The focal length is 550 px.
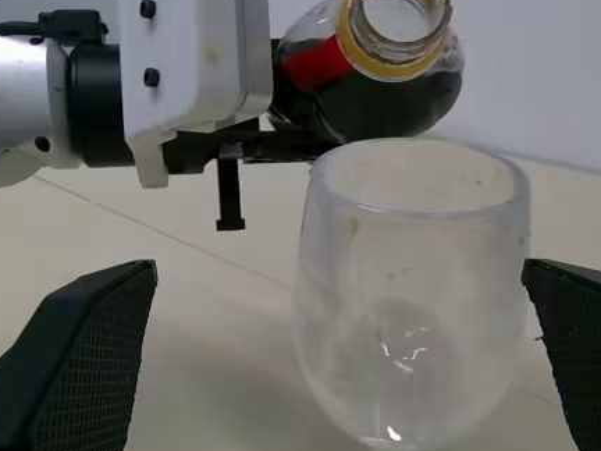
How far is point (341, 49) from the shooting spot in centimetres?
16.3

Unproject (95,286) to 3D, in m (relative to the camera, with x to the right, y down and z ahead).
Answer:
(-0.030, 0.009, 0.081)

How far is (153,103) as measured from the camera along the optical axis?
0.156 metres

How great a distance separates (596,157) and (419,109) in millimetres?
526

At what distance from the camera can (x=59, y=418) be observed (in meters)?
0.062

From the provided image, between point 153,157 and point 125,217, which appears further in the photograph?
point 125,217

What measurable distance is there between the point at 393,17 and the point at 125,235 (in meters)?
0.395

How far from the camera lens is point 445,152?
17.7cm

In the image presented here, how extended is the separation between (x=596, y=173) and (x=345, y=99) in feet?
1.798

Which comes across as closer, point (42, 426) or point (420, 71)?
point (42, 426)

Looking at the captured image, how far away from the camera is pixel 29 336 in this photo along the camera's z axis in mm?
69

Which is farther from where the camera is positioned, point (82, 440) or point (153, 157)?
point (153, 157)

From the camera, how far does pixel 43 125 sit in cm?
18.9

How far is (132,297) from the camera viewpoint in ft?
0.299

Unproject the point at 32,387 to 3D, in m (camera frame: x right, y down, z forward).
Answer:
(-0.030, 0.018, 0.060)

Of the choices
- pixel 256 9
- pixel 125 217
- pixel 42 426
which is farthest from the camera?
pixel 125 217

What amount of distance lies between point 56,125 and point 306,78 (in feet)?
0.295

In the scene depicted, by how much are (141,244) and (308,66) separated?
0.348 m

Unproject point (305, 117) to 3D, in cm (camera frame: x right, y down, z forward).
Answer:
(0.2, -3.7, 19.1)

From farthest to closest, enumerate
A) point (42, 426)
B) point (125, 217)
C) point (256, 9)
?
1. point (125, 217)
2. point (256, 9)
3. point (42, 426)

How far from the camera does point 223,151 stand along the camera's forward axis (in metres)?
0.208

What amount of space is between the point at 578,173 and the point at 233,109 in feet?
1.949

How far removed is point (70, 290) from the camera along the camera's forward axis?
0.262 ft
